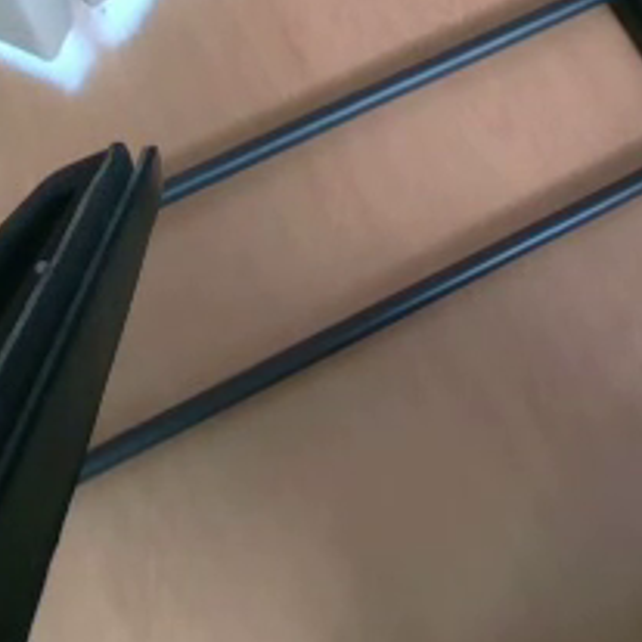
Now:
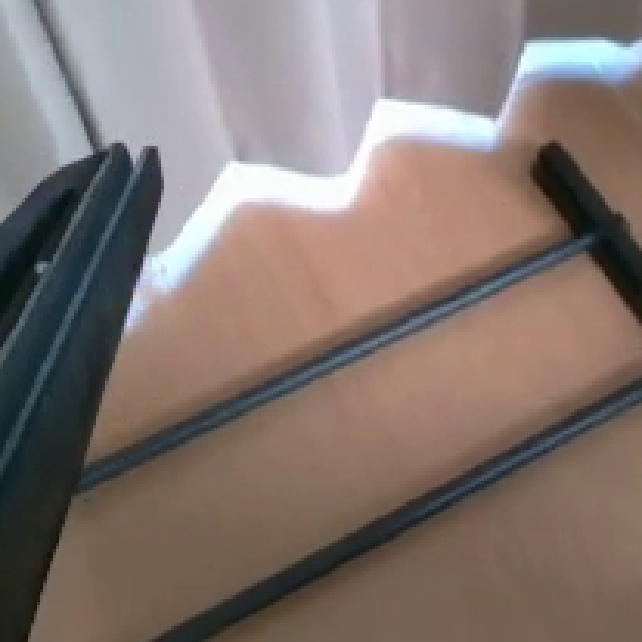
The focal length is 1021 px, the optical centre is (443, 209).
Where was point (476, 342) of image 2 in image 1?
[474, 108]
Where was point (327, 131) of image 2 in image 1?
out of view
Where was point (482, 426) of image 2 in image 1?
[478, 207]
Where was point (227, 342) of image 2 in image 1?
[184, 101]
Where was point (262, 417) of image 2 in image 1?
[226, 190]
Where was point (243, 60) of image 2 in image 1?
out of view
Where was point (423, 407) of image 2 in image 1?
[411, 184]
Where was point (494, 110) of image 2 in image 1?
out of view
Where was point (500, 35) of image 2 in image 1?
out of view
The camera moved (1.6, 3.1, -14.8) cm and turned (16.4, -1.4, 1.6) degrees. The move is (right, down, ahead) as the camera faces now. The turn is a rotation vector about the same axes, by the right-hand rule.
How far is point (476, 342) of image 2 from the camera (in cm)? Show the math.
Same point in image 1: (474, 108)
Lens distortion: small
Without the rotation = (474, 108) rotated by (-16.4, 1.4, -1.6) degrees = (501, 402)
Disparity in y = 402 - 342 = 60 px
Pixels from centre = 402 - 209 = 193 px
Depth = (focal length × move down - pixels from centre × move ahead) / disparity = (1021 × 3.1 - 193 × (-14.8)) / 60 = (3165.1 - (-2856.4)) / 60 = 6021.5 / 60 = 100.4 cm
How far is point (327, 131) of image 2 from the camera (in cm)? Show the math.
Same point in image 1: out of view, so can't triangulate
Depth by eye ≈ 99.5 cm
